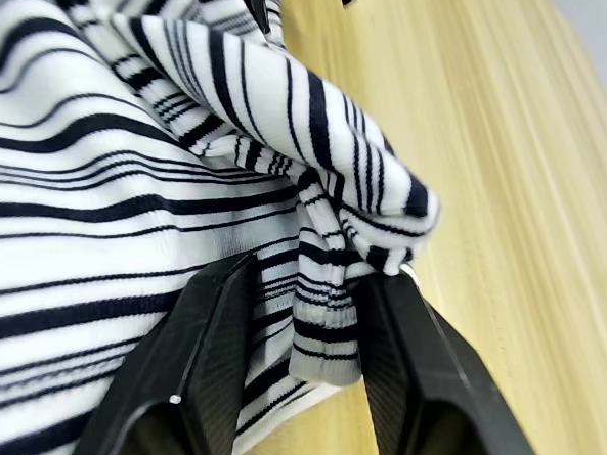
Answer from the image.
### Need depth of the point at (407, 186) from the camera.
Around 6.7 centimetres

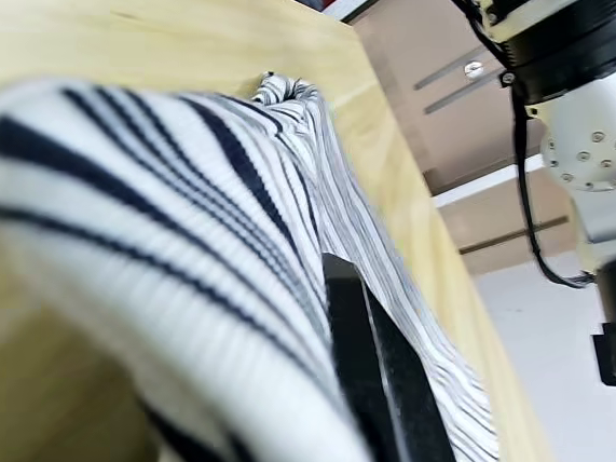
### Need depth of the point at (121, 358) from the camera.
Around 7.4 centimetres

